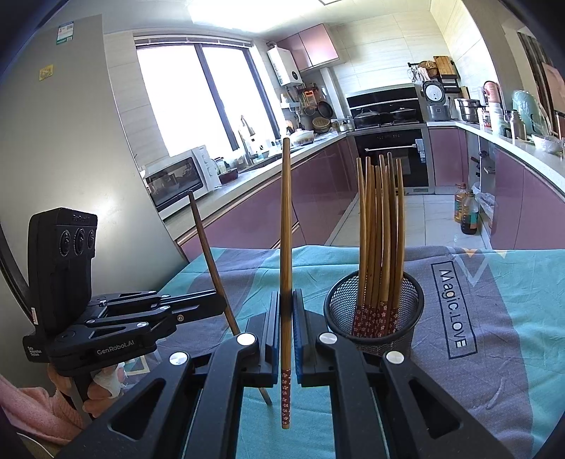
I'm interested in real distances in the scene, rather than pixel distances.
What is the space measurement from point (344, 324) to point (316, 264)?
174mm

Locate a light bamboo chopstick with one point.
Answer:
[286,230]

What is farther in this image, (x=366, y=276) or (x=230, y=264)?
(x=230, y=264)

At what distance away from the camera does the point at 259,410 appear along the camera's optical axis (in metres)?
0.182

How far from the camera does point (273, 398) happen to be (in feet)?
0.631

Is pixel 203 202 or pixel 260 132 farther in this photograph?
pixel 260 132

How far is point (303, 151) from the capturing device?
136.3cm

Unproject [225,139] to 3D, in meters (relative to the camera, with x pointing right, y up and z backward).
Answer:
(-0.497, 0.878, -1.631)

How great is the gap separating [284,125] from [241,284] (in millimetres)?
2168

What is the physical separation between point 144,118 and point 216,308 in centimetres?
132.6

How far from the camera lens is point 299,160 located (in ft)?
4.281

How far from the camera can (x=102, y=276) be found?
0.401 m

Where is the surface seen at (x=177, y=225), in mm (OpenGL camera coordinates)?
(-369, 66, -685)

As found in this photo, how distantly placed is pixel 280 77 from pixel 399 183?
8.232ft

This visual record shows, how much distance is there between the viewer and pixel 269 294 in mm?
351

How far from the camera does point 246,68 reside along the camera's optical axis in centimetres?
175.6

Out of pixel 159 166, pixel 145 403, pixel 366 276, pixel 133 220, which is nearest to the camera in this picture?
pixel 145 403

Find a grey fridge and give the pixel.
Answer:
(71, 159)

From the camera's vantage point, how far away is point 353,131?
2.039m
